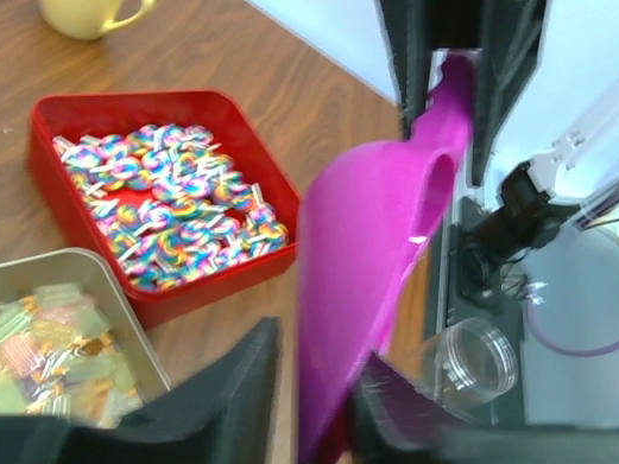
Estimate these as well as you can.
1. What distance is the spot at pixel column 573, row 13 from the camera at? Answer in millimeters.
Somewhere near 665 millimeters.
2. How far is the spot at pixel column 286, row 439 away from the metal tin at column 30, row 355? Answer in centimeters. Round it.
That's roughly 19 centimeters.
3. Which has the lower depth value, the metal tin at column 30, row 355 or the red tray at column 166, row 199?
the metal tin
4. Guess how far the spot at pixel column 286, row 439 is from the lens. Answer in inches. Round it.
It's about 14 inches away.
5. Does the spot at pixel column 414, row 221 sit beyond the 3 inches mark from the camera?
Yep.
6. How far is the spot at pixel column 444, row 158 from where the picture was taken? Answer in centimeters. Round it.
It's 17 centimeters away.
